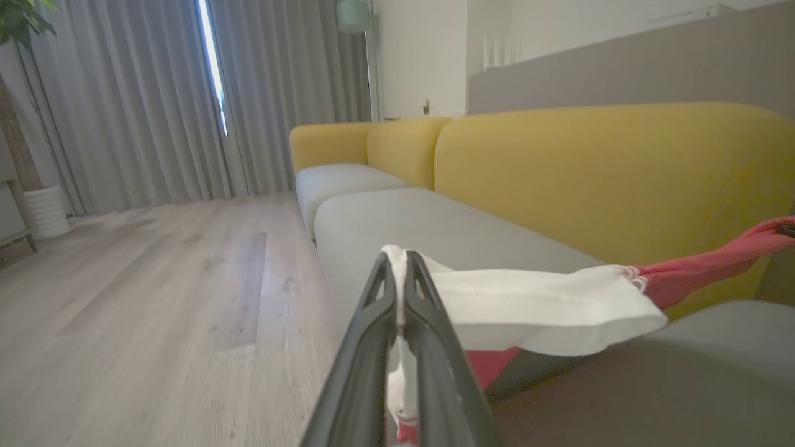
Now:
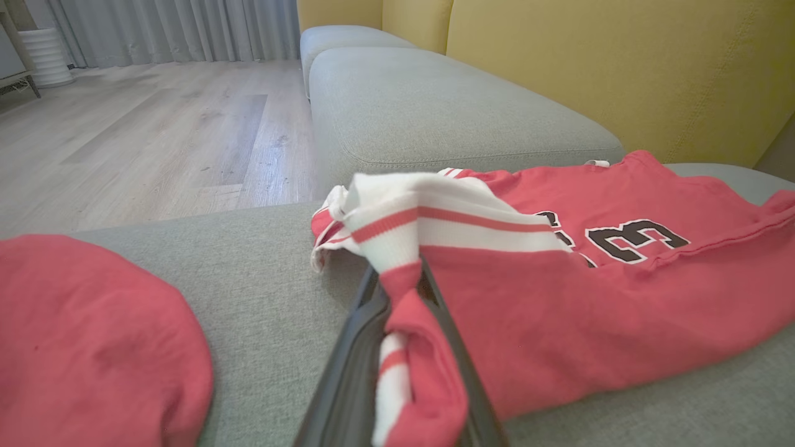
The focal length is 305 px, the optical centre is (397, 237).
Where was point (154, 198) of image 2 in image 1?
[161, 375]
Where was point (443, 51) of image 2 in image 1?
[432, 186]
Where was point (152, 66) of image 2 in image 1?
[150, 210]
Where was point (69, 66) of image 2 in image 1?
[68, 215]
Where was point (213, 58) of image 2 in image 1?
[211, 197]
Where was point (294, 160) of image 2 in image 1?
[305, 306]
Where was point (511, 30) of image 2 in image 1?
[498, 175]
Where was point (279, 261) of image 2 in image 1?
out of view
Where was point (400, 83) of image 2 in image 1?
[420, 248]
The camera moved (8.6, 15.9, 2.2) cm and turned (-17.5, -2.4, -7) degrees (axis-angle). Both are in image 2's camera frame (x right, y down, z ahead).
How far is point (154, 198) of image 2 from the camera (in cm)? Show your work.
In image 1: (161, 375)
Lens distortion: too large to triangulate
Depth ≈ 93.0 cm
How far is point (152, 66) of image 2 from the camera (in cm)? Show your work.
In image 1: (150, 210)
Lens distortion: too large to triangulate
Depth ≈ 252.7 cm
